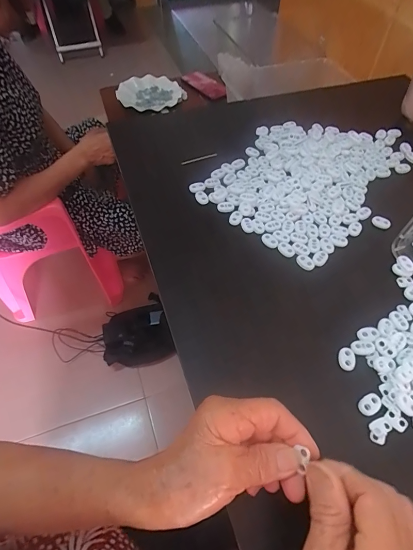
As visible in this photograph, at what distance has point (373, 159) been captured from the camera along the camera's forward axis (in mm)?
512

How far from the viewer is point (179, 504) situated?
0.671 ft

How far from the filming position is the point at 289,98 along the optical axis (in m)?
0.642

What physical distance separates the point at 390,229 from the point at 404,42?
52.3 centimetres

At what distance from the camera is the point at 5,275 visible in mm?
1048

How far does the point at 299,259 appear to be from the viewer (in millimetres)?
402

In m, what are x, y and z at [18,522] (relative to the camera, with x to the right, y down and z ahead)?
(-0.139, 0.183, 0.249)

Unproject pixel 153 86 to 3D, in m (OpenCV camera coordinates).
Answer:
(-0.165, -0.586, 1.051)

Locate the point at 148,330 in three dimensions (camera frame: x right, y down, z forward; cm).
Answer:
(-19.1, 18.4, 110.9)

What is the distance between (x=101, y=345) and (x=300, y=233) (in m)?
0.876

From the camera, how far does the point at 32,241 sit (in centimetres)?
93.7

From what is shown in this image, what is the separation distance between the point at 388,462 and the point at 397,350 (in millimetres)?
104

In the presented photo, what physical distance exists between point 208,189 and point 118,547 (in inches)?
16.60

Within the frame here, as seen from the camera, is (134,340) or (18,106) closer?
(18,106)

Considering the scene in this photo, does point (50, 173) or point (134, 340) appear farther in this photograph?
point (134, 340)

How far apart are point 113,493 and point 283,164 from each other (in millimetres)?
445

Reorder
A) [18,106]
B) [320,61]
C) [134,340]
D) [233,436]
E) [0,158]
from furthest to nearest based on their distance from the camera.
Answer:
[134,340] > [320,61] > [18,106] > [0,158] > [233,436]

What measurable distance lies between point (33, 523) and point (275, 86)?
0.987 metres

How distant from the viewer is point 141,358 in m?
1.084

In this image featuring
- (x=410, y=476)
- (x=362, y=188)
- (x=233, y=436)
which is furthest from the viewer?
(x=362, y=188)

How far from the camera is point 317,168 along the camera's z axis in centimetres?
48.5

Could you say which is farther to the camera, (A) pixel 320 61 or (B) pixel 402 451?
(A) pixel 320 61

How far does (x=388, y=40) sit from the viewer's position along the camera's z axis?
0.712m
